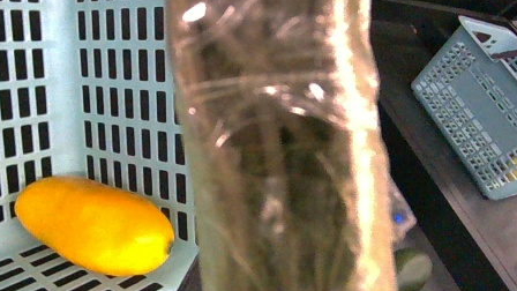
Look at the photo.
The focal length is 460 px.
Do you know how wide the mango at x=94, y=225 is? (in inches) That'd be about 2.1 in.
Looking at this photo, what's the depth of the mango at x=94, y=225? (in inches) About 11.2 in.
